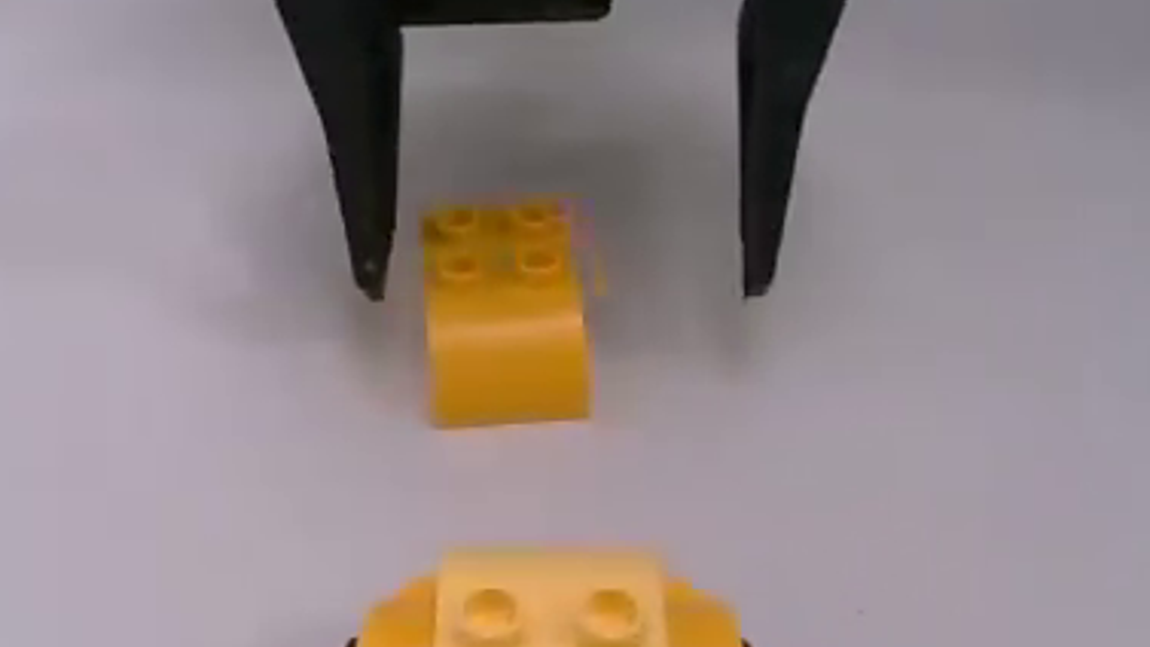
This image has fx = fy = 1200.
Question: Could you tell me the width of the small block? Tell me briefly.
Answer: For the small block, the width is 0.031 metres.

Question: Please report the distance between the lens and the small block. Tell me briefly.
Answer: Seen from the camera, the small block lies at a depth of 0.239 metres.

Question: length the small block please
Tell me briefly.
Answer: In the real world, the longest dimension of the small block is about 0.048 metres.

